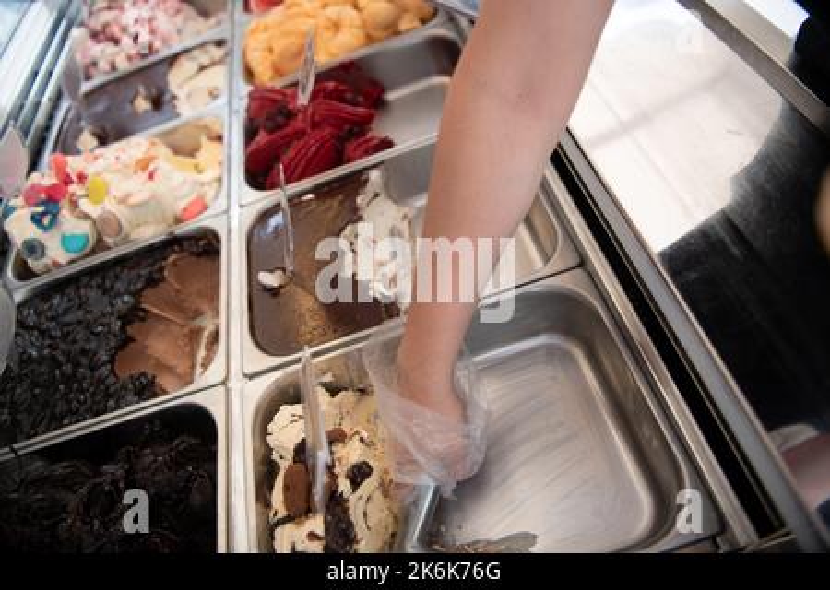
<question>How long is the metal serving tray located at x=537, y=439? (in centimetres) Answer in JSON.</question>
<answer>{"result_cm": 34.5}</answer>
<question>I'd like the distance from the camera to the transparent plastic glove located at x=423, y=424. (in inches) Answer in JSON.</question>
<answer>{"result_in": 23.9}</answer>
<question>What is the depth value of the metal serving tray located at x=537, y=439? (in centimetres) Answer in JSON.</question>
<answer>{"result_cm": 70.4}</answer>
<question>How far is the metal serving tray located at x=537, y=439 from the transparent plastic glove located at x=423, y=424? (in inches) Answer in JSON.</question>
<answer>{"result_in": 5.4}</answer>
